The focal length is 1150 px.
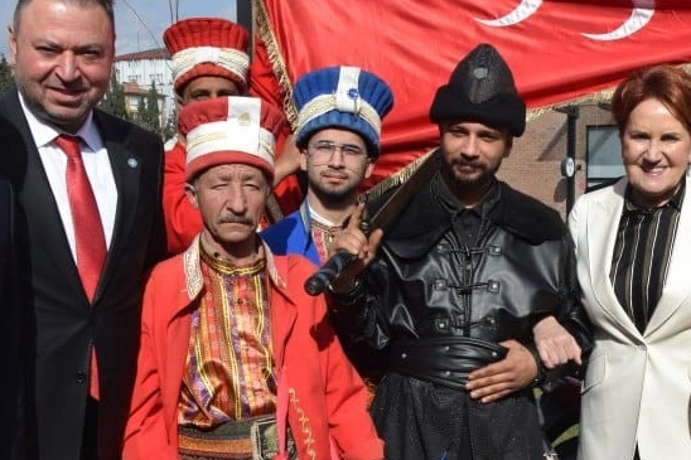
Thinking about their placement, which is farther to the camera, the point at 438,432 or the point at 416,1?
the point at 416,1

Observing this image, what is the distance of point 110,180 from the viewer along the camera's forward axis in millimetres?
3548

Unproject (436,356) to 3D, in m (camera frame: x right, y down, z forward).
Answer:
(0.29, 0.41, 3.69)

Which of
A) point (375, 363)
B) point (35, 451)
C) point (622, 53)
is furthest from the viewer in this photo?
point (622, 53)

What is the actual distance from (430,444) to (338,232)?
0.76 m

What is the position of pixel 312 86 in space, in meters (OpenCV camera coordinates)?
(-0.11, -0.48, 3.94)

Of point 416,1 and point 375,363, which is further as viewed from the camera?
point 416,1

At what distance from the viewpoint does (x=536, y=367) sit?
3.66 meters

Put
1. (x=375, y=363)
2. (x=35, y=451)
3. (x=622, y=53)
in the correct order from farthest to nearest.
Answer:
(x=622, y=53), (x=375, y=363), (x=35, y=451)

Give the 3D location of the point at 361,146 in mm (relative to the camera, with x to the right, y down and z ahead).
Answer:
(57, -276, 3925)

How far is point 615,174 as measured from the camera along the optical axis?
29805mm

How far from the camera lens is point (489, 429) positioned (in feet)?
11.9

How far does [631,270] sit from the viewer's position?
3.71 m

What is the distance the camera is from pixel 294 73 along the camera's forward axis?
489cm

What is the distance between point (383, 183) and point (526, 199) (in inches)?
33.2

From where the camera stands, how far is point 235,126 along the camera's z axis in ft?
11.4

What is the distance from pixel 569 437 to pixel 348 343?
2.37 meters

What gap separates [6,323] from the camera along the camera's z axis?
309cm

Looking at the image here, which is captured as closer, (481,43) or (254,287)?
(254,287)

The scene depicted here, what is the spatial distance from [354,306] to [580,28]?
1.83m

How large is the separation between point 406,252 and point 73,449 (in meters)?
1.19

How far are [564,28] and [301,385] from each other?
7.21 ft

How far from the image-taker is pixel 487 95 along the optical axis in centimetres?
371
